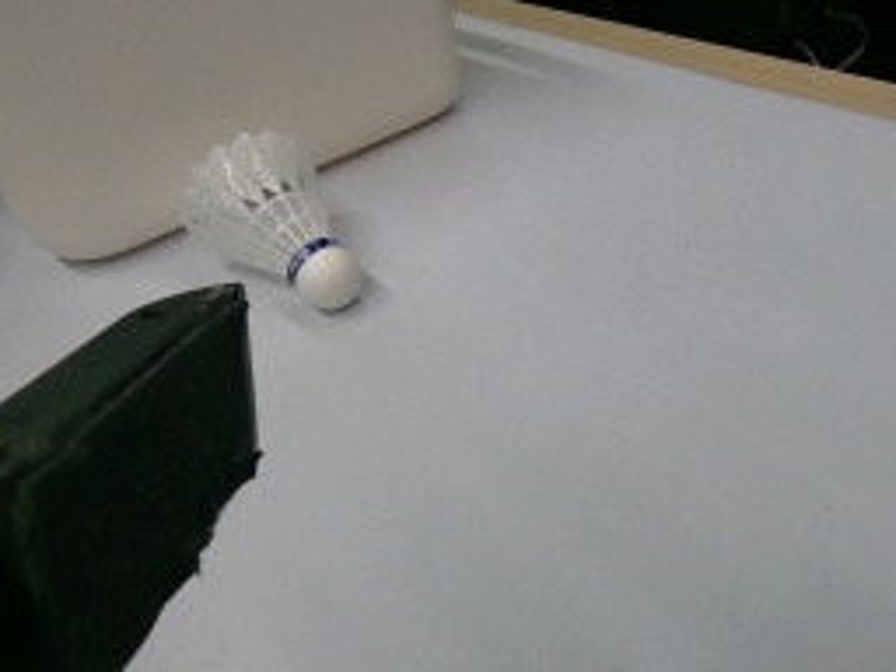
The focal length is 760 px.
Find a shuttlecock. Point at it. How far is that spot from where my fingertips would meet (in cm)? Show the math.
Where the fingertips would meet: pixel (601, 296), depth ≈ 11.2 cm
Shuttlecock: pixel (250, 208), depth ≈ 31.2 cm
Forward = object depth − fingertip depth = 31.2 − 11.2 = 20.0 cm
Right of the fingertips ≈ -12.8 cm
Down from the fingertips ≈ -2.4 cm
Straight-line distance = √(forward² + right² + down²) = √(20.0² + (-12.8)² + (-2.4)²) = 23.9 cm
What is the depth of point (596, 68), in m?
0.504
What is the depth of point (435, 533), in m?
0.220
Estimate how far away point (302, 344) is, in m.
0.298
